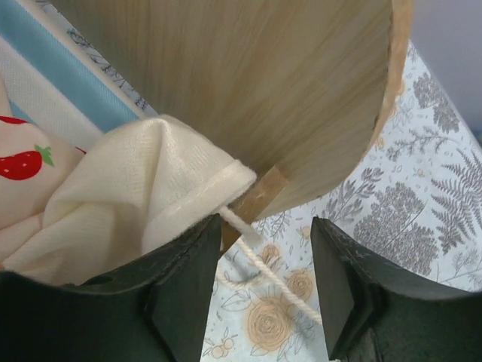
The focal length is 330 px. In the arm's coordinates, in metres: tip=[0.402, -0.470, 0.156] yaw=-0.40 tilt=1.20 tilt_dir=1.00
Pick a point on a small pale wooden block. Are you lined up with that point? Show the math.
Small pale wooden block: at (248, 207)
Going straight down, the gripper lands at: (255, 229)
Gap right in the picture ~ -0.002 m
Gap up in the picture ~ 0.011 m
Picture right, in the arm's axes = (cos(yaw), sin(yaw)) = (cos(-0.40), sin(-0.40)) = (0.921, -0.389)
Picture up, in the arm's axes = (-sin(yaw), cos(yaw)) = (0.389, 0.921)
Move = gap right * picture right + gap up * picture up = -0.002 * (0.921, -0.389) + 0.011 * (0.389, 0.921) = (0.002, 0.011) m
Goal = tip + move = (0.402, -0.470) + (0.002, 0.011) = (0.404, -0.459) m
Length of the move = sqrt(0.002**2 + 0.011**2) = 0.011 m
Lined up (within 0.02 m)? 0.011 < 0.02, so yes
